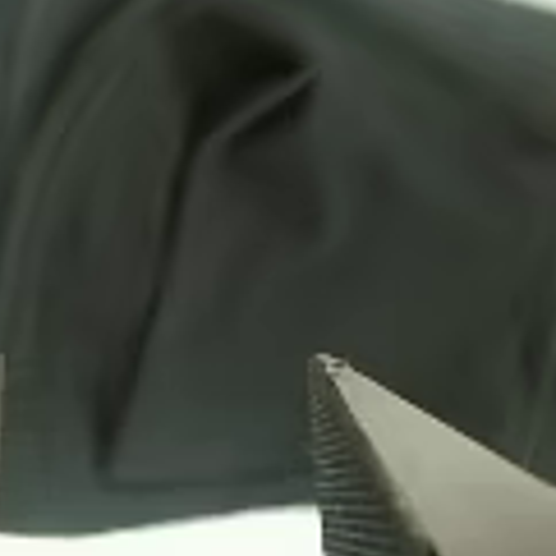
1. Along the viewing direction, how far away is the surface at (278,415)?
37.2 centimetres
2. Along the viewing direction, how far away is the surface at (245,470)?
37.1 centimetres
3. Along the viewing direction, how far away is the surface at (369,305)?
38.4 centimetres
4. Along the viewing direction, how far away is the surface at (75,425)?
33.5 centimetres
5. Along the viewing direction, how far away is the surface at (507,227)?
40.8 centimetres
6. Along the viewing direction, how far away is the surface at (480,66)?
38.6 centimetres
